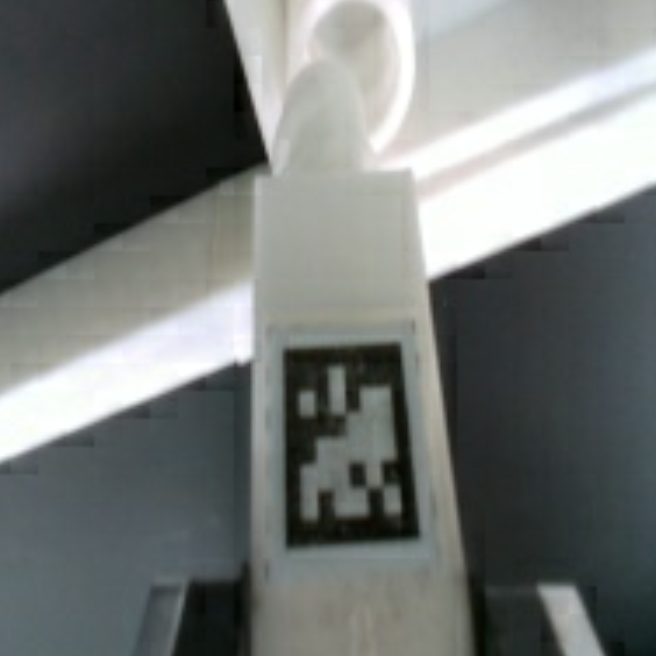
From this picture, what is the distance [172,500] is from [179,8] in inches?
6.81

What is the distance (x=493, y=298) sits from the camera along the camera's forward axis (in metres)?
0.23

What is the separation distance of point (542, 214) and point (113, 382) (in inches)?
5.75

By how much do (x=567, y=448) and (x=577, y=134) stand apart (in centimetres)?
15.9

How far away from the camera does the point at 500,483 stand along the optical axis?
0.30m

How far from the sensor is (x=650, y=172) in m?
0.16

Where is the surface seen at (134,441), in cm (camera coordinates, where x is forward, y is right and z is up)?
(26.9, -9.5, -3.1)

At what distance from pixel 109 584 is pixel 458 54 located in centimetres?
27.8

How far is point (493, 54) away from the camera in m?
0.16

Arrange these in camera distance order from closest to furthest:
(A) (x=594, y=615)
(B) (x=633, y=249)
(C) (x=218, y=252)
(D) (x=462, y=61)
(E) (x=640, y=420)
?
1. (D) (x=462, y=61)
2. (C) (x=218, y=252)
3. (B) (x=633, y=249)
4. (E) (x=640, y=420)
5. (A) (x=594, y=615)

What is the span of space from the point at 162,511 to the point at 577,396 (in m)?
0.22

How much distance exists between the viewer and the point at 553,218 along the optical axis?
6.67 inches

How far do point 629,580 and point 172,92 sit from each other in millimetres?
342

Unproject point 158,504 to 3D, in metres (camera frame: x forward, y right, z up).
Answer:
(0.297, -0.091, -0.054)

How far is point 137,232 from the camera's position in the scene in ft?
0.67

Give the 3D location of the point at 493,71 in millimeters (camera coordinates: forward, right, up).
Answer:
(159, 48, 41)

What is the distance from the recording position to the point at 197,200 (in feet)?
0.65

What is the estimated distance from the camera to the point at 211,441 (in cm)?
27.2

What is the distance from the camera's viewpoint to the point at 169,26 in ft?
0.55

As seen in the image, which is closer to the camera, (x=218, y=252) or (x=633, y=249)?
(x=218, y=252)

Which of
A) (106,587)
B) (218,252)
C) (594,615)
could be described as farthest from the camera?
(594,615)

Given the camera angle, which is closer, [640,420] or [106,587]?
[640,420]

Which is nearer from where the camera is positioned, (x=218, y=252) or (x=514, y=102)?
(x=514, y=102)
